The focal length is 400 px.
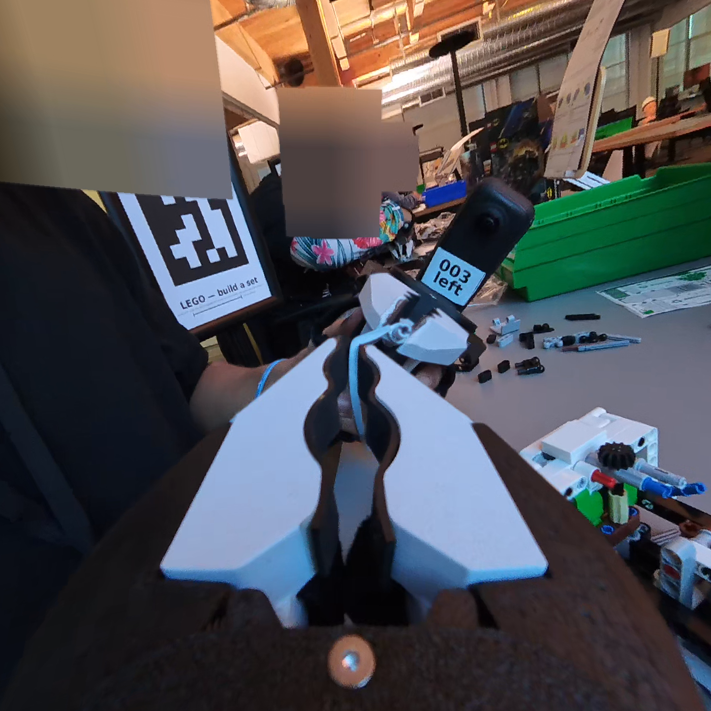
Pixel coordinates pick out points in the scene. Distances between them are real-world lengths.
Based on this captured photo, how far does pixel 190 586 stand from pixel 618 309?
529mm

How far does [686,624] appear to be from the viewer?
130 millimetres

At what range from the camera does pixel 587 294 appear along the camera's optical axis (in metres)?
0.536

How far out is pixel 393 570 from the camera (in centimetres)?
7.0

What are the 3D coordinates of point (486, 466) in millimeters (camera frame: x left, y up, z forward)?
(-28, -24, 81)

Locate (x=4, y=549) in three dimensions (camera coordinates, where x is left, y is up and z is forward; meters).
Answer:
(0.173, -0.097, 0.190)

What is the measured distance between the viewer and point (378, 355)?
12.4 centimetres

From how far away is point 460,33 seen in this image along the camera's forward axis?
3.632 meters

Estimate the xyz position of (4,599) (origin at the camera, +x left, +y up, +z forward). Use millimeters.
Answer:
(168, -117, 182)

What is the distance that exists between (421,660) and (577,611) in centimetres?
2.6

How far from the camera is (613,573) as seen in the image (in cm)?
6.0

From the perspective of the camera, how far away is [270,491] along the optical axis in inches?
2.98

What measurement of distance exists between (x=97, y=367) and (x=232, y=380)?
0.537 feet

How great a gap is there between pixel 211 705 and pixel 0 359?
0.818ft

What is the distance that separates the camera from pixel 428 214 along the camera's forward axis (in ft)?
9.378

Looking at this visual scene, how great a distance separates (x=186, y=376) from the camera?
42.7cm

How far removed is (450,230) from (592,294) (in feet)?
1.145

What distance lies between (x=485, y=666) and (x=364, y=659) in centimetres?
1.5
